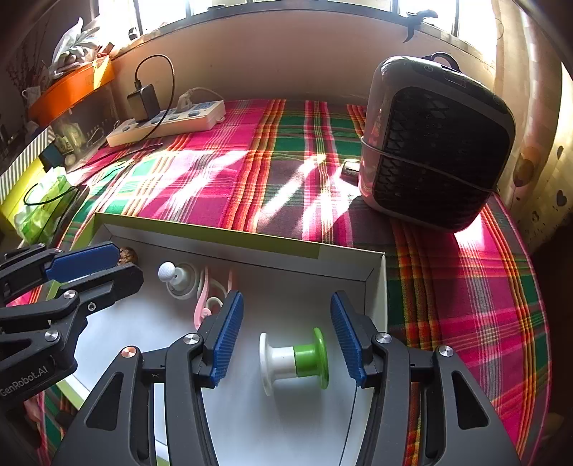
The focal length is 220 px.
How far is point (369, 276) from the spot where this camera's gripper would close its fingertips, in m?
0.055

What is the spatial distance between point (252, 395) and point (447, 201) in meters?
0.187

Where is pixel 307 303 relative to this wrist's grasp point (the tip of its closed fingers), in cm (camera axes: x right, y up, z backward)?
(1.3, -0.4, -0.7)

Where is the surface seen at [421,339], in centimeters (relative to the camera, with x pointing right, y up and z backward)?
(9.3, -6.7, -11.8)

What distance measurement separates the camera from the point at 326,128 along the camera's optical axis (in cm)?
28.6

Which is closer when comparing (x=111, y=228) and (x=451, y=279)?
(x=451, y=279)

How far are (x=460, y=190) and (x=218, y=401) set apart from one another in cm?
21.3

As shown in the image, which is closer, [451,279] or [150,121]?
[451,279]

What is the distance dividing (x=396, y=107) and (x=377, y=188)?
0.215ft

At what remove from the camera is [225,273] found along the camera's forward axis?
0.149 m

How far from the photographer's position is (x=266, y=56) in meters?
0.321

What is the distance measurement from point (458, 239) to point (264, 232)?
0.184 m

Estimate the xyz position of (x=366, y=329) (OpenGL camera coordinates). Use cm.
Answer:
(3.5, -3.8, -8.4)

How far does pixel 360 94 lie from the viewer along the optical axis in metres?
0.356

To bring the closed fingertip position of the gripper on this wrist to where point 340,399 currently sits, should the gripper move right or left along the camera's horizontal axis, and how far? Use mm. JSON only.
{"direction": "right", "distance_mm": 31}

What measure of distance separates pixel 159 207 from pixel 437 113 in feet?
0.809

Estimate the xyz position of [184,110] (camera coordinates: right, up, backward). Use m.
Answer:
(-0.171, 0.222, -0.300)

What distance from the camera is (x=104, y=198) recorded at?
217 millimetres

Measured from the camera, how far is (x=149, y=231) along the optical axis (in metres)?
0.150

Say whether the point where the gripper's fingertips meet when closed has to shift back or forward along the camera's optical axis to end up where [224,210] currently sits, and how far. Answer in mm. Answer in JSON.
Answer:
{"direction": "forward", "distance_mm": 60}

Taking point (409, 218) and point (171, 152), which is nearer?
point (409, 218)

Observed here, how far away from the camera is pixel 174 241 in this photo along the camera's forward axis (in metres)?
0.151

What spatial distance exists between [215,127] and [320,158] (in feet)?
0.604

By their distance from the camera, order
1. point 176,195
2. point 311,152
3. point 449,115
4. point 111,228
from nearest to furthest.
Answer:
point 449,115, point 111,228, point 176,195, point 311,152

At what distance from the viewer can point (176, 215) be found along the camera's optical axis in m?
0.188

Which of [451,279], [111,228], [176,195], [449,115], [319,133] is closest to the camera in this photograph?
[449,115]

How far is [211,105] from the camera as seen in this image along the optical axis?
0.300 metres
